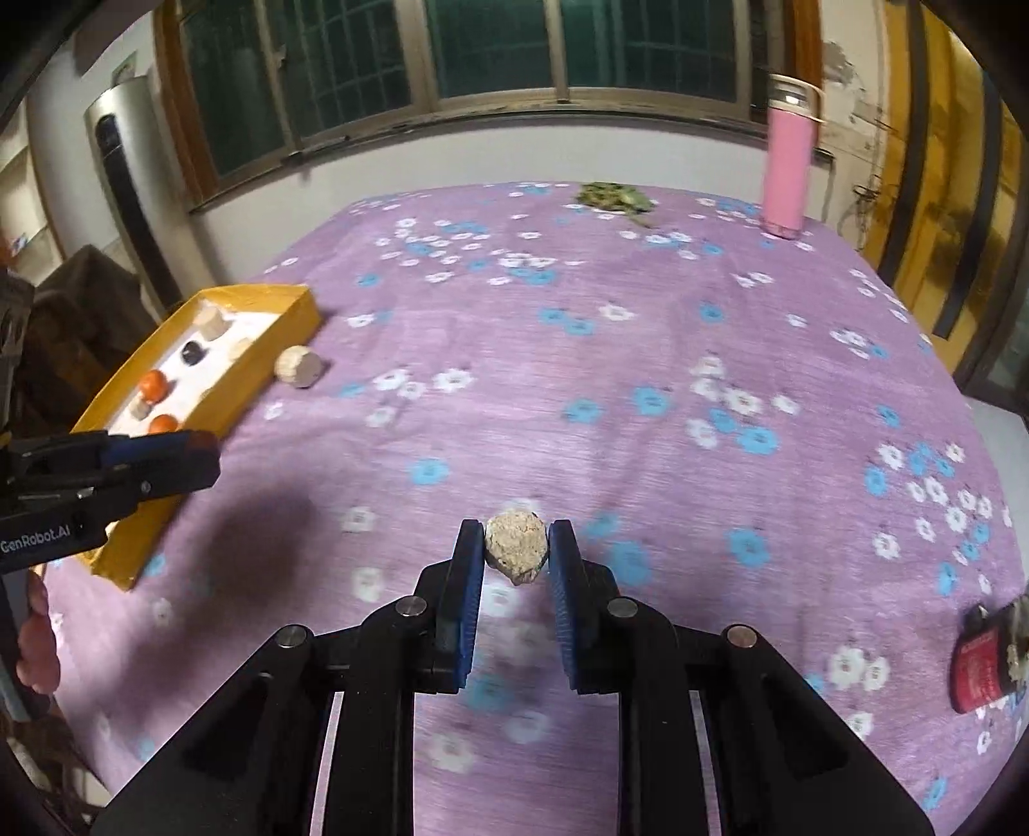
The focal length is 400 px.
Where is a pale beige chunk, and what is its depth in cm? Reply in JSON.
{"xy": [518, 545], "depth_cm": 11.7}
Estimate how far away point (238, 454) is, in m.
0.237
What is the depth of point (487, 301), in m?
0.320
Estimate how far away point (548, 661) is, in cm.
14.1
